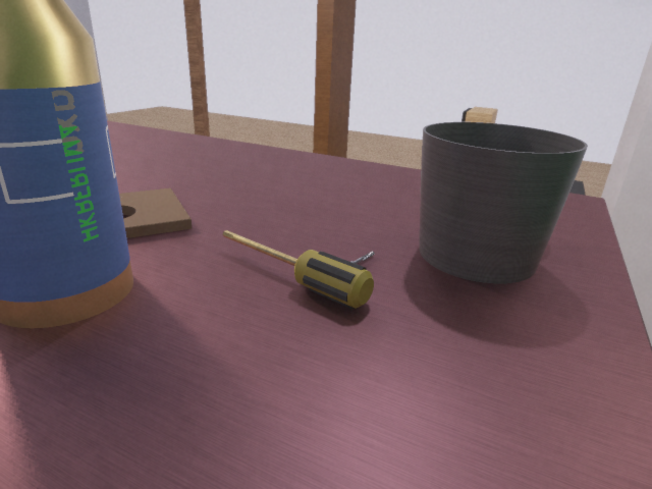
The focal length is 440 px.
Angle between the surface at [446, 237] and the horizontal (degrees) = 84
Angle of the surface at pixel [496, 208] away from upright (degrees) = 6
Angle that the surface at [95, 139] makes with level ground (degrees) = 90
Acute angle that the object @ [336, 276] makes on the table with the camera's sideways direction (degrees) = 37
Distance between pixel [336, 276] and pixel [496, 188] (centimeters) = 10
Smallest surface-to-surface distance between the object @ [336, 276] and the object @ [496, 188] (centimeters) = 6
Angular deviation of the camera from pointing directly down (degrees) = 65
